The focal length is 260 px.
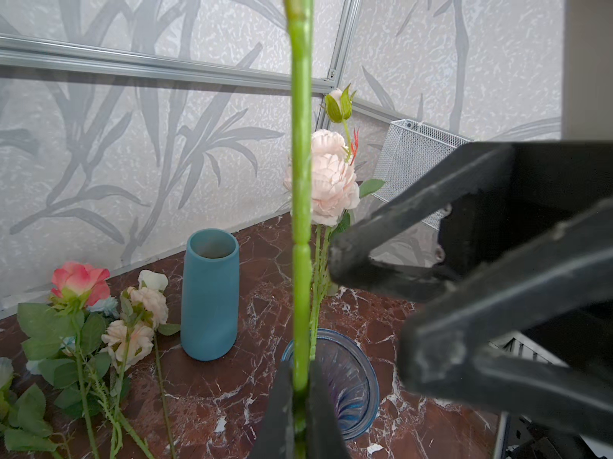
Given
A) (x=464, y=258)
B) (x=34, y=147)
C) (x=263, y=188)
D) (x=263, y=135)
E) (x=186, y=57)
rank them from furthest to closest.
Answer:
1. (x=263, y=188)
2. (x=263, y=135)
3. (x=186, y=57)
4. (x=34, y=147)
5. (x=464, y=258)

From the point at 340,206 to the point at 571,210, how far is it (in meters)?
0.153

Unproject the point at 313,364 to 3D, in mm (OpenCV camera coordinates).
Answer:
(2, 44, 89)

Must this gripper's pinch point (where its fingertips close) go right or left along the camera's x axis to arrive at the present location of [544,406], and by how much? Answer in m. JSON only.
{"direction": "right", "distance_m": 0.055}

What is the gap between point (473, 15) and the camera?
21.86 inches

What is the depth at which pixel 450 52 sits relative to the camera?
1.963 ft

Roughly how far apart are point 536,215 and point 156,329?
1.812 feet

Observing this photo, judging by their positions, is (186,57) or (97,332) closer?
(97,332)

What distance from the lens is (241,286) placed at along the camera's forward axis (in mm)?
602

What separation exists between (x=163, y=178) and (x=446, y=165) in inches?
23.78

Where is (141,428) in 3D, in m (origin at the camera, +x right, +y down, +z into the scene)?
(-0.238, 0.267, 0.365)

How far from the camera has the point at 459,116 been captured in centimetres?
62.2

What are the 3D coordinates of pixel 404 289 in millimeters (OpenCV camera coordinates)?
(38, 22, 101)

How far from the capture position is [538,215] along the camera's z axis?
0.099 metres

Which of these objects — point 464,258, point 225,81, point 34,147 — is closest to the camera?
point 464,258

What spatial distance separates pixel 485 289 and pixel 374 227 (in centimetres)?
4.0

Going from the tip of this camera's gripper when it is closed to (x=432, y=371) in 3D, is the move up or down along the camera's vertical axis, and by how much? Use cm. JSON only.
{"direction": "up", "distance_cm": 2.4}

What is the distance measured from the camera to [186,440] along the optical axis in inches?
14.41

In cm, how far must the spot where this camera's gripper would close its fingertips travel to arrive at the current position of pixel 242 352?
44.0

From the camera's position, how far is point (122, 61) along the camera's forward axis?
15.58 inches

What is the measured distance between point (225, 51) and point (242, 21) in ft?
0.213

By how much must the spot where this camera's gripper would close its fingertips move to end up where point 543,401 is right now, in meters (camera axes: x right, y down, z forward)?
(0.055, -0.015, -0.037)

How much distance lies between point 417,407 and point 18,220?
0.758 meters

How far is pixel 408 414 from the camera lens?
46.7cm

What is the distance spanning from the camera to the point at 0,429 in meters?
0.315

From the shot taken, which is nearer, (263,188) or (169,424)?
(169,424)

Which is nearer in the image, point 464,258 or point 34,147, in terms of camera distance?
point 464,258
